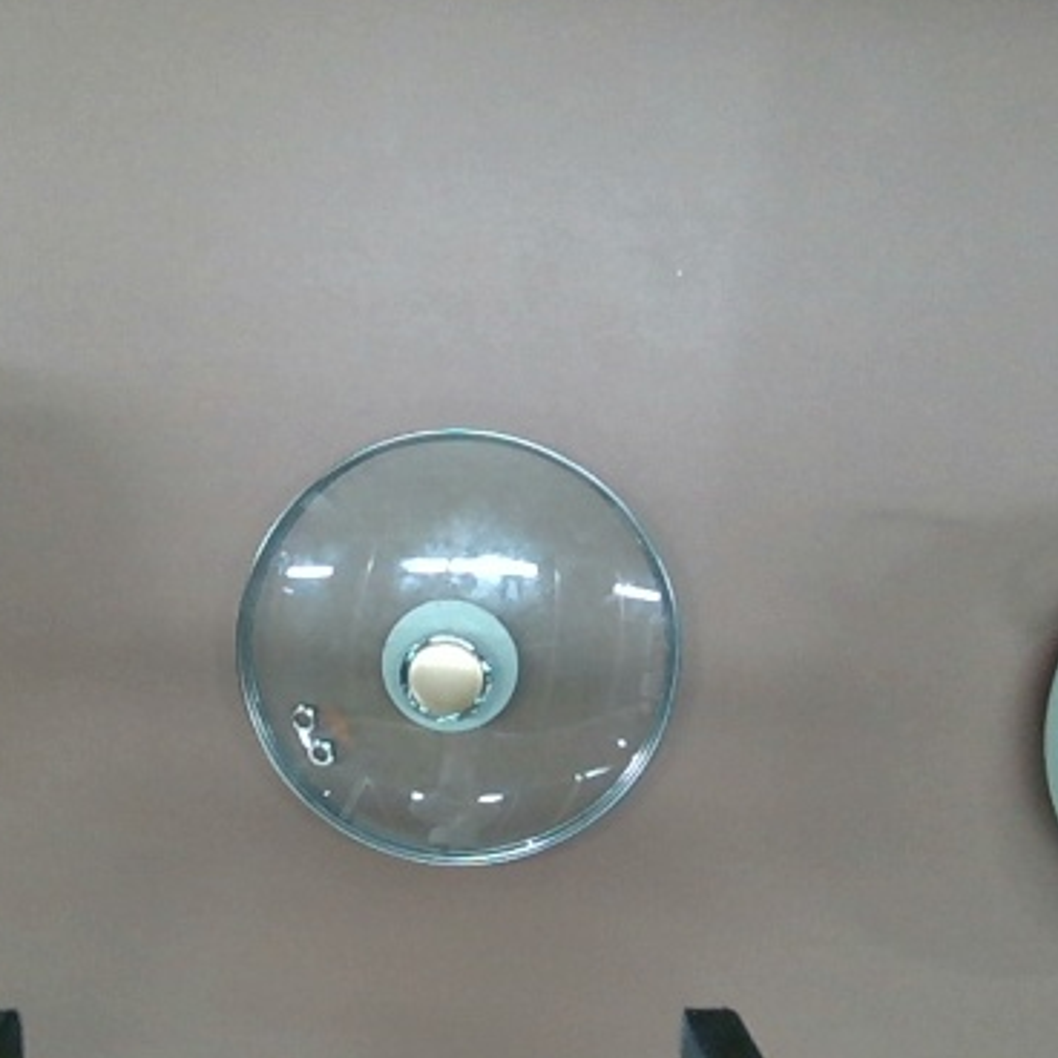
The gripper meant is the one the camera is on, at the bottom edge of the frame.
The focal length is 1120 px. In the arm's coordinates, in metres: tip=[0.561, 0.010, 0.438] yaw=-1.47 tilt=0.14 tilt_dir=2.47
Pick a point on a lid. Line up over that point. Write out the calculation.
Lid: pixel (458, 622)
Spot straight below the gripper: (488, 573)
Error right in the picture ≈ -0.014 m
Error up in the picture ≈ -0.020 m
Picture right, in the arm's axes = (cos(yaw), sin(yaw)) = (cos(-1.47), sin(-1.47)) = (0.101, -0.995)
Picture up, in the arm's axes = (-sin(yaw), cos(yaw)) = (0.995, 0.101)
Move = error right × picture right + error up × picture up = -0.014 × (0.101, -0.995) + (-0.020) × (0.995, 0.101) = (-0.021, 0.012) m
New position = tip + move = (0.561, 0.010) + (-0.021, 0.012) = (0.540, 0.022) m
Distance to move = √((-0.021)² + 0.012²) = 0.024 m
Lined up already (within 0.02 m)? 0.024 ≥ 0.02, so no
